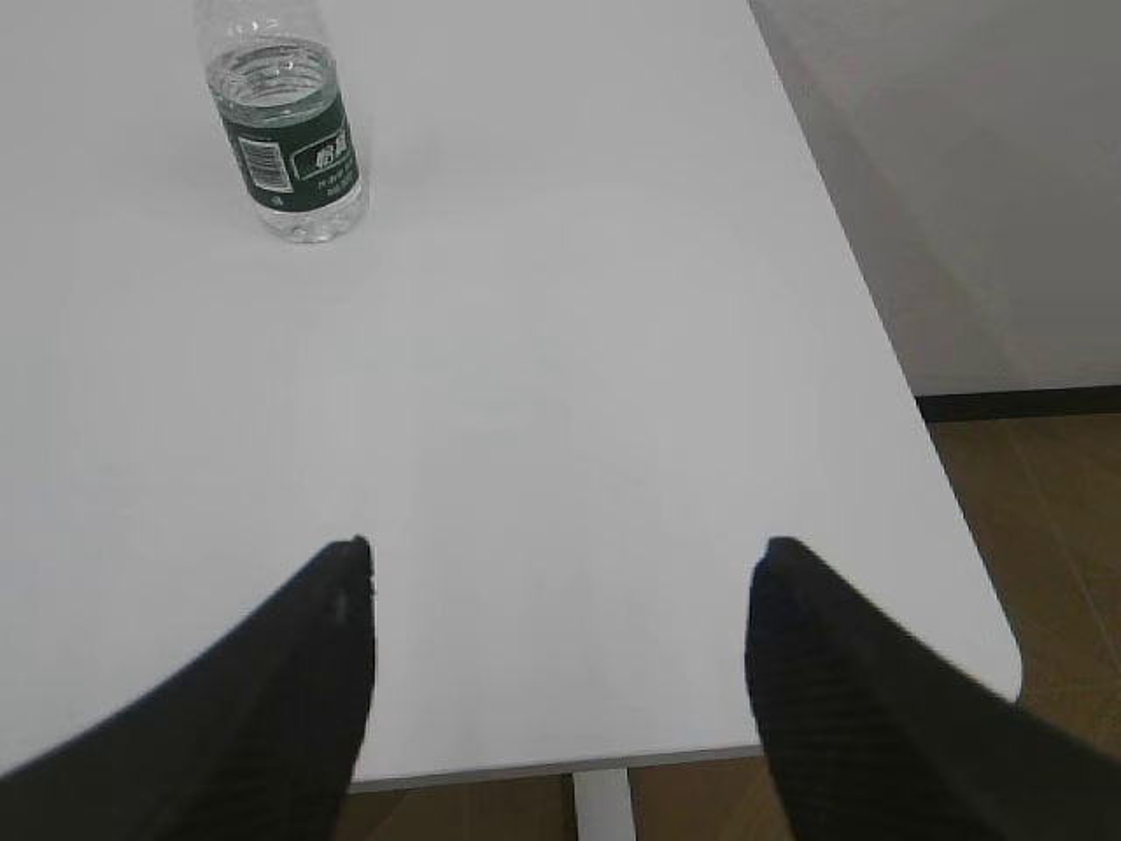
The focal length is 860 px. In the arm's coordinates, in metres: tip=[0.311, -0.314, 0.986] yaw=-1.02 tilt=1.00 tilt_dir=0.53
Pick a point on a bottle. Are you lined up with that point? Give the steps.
Bottle: pixel (284, 128)
Where the gripper would land if lowered straight down: (528, 798)
Offset right in the image ~ -0.117 m
Offset up in the image ~ 0.282 m
Image right, in the arm's axes = (cos(yaw), sin(yaw)) = (cos(-1.02), sin(-1.02)) = (0.523, -0.852)
Image up, in the arm's axes = (-sin(yaw), cos(yaw)) = (0.852, 0.523)
Move = offset right * image right + offset up * image up = -0.117 * (0.523, -0.852) + 0.282 * (0.852, 0.523) = (0.179, 0.247) m
New position = tip + move = (0.311, -0.314) + (0.179, 0.247) = (0.490, -0.067) m
Distance to move = sqrt(0.179**2 + 0.247**2) = 0.305 m
Lined up (within 0.02 m)? 0.305 >= 0.02, so no
